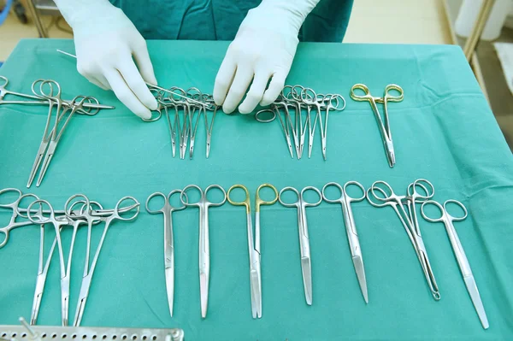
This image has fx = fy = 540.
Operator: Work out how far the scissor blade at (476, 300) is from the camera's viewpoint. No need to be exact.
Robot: about 64 centimetres
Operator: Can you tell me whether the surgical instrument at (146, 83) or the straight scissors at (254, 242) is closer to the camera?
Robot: the straight scissors
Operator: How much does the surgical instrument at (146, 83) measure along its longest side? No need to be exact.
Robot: about 24 centimetres
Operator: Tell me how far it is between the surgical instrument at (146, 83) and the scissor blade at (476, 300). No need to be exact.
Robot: about 55 centimetres
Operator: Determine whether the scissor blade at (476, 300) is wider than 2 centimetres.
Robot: no
